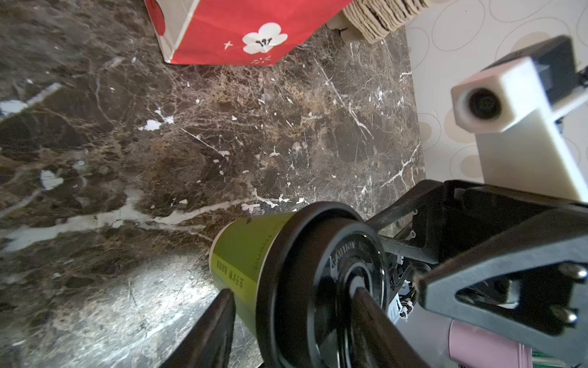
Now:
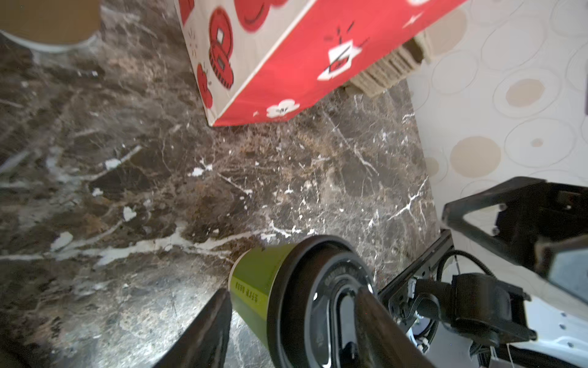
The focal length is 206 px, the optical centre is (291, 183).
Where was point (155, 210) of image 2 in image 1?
[92, 175]
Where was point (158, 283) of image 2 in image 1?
[106, 268]
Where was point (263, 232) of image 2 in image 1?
[244, 202]
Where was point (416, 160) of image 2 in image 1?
[410, 124]
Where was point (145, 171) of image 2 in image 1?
[71, 120]
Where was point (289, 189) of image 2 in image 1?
[275, 151]
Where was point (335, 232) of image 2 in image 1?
[328, 200]
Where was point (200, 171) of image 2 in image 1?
[157, 125]
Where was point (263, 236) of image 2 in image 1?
[244, 207]
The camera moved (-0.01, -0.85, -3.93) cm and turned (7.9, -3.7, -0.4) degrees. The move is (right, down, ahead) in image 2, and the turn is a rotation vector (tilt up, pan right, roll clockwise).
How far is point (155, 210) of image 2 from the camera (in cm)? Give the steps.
Same point in image 1: (92, 175)
Lens distortion: small
Corrected for the turn = (92, 175) rotated by (-7.9, 3.7, 0.4) degrees = (116, 202)
Shift in x = 116 − 155 = -39 px
Pixels from centre = 116 − 291 = -175 px
Depth = (focal length × move right − pixels from centre × move ahead) ÷ shift = (206 × (-0.01) − (-175) × (-3.93)) ÷ (-39) = (-2.06 − 687.75) ÷ (-39) = -689.81 ÷ (-39) = 17.7 cm
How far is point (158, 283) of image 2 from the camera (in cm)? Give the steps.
Same point in image 1: (106, 268)
Lens distortion: small, but non-square pixels can throw off triangulation
Depth ≈ 17.0 cm
